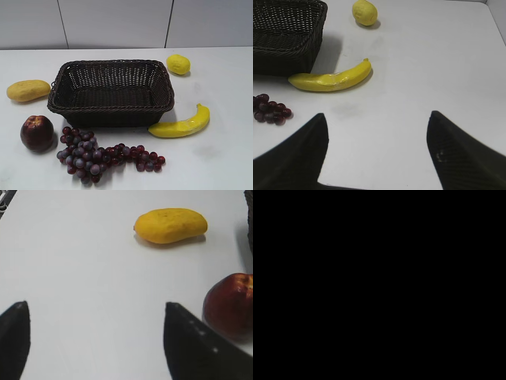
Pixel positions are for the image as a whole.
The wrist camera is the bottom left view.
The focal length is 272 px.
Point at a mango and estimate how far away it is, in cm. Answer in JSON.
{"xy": [171, 225], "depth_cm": 44.2}
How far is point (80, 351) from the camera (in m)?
0.360
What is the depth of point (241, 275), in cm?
32.6
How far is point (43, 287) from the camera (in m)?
0.435
